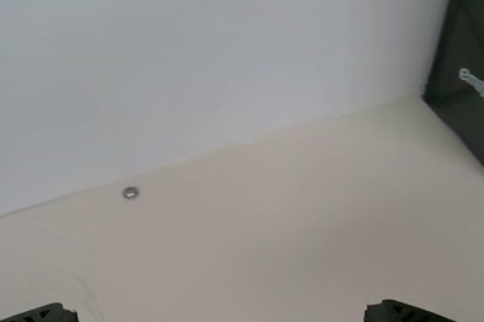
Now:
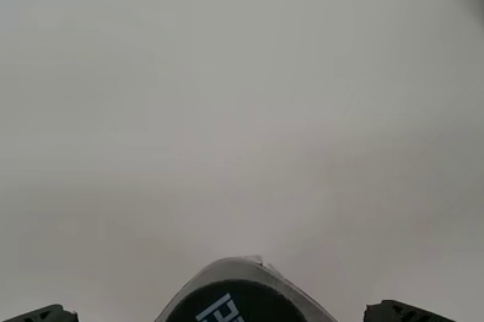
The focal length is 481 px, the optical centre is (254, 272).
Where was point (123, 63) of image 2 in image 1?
[226, 252]
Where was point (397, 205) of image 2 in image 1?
[475, 309]
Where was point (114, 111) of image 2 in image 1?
[230, 289]
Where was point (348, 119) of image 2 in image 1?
[411, 256]
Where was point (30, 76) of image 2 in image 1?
[155, 277]
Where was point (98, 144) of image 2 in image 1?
[225, 316]
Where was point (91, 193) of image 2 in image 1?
out of view
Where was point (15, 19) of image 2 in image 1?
[132, 238]
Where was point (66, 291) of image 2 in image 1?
out of view
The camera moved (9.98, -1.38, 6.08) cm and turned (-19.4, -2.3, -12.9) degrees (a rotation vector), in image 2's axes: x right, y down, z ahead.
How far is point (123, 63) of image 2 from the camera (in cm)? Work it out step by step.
Same point in image 1: (226, 252)
Lens distortion: small
With the camera's turn undone = (226, 252) rotated by (19.4, 2.3, 12.9) degrees = (269, 77)
Shift in x = 269 - 123 = 146 px
Pixels from centre = 269 - 254 = 15 px
Depth = (focal length * move right - pixels from centre * move ahead) / shift = (481 * 9.98 - 15 * 6.08) / 146 = (4800.38 - 91.2) / 146 = 4709.18 / 146 = 32.3 cm
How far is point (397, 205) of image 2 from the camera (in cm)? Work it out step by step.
Same point in image 1: (475, 309)
Lens distortion: small
With the camera's turn undone = (475, 309) rotated by (19.4, 2.3, 12.9) degrees = (506, 197)
Shift in x = 506 - 397 = 109 px
Pixels from centre = 506 - 254 = 252 px
Depth = (focal length * move right - pixels from centre * move ahead) / shift = (481 * 9.98 - 252 * 6.08) / 109 = (4800.38 - 1532.16) / 109 = 3268.22 / 109 = 30.0 cm
